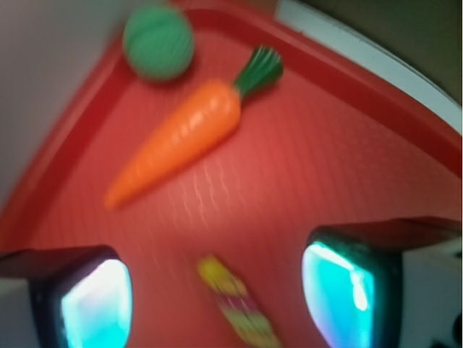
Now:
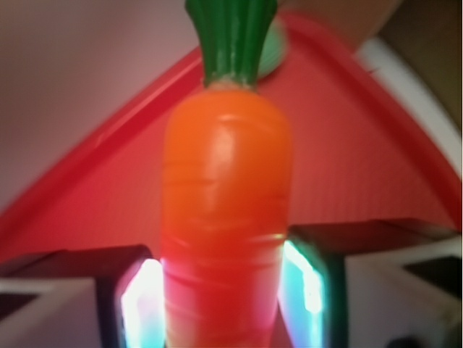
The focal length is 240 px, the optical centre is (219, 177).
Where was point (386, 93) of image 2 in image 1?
[321, 51]
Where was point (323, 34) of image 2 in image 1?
[228, 7]
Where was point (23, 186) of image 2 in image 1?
out of view
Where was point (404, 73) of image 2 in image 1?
[332, 26]
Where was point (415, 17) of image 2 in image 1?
out of view
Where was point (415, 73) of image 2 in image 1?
[344, 22]
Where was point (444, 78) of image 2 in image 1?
[377, 16]
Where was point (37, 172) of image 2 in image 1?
out of view
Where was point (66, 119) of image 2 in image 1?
out of view
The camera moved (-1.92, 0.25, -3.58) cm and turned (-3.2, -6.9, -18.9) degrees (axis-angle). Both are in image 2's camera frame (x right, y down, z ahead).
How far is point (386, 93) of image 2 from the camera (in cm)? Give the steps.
Same point in image 1: (321, 51)
Lens distortion: too large to triangulate
Depth ≈ 16.6 cm
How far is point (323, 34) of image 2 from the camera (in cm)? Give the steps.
Same point in image 1: (228, 7)
Lens distortion: too large to triangulate
Depth ≈ 16.8 cm
